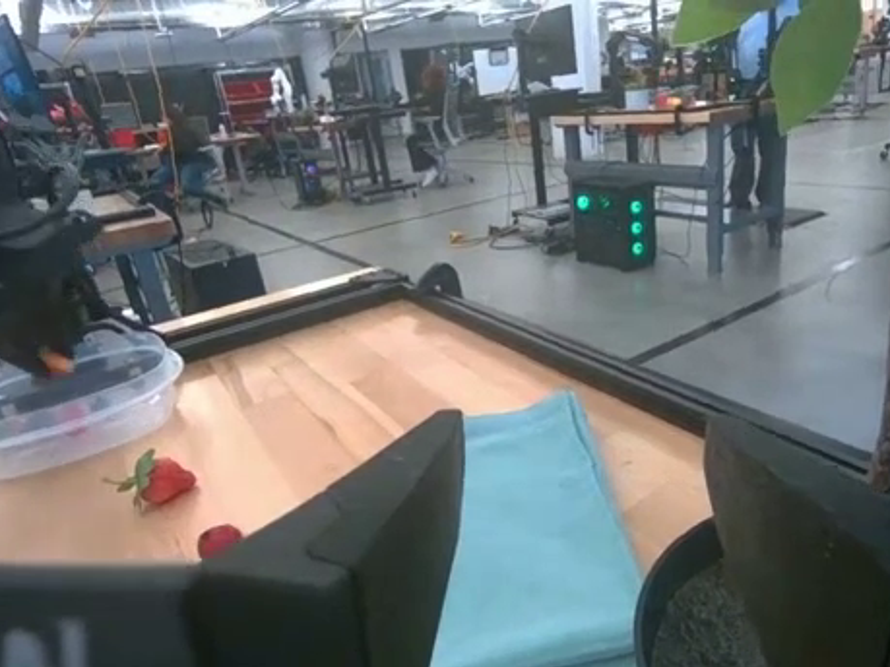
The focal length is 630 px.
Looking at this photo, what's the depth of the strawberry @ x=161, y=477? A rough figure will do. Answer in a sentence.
As far as I can tell, the strawberry @ x=161, y=477 is 45 centimetres from the camera.

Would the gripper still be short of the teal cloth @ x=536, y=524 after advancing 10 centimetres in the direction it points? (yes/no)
yes

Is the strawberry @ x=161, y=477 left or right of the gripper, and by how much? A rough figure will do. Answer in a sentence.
The arm's lateral step to align the jaws with the strawberry @ x=161, y=477 is 27 centimetres left.

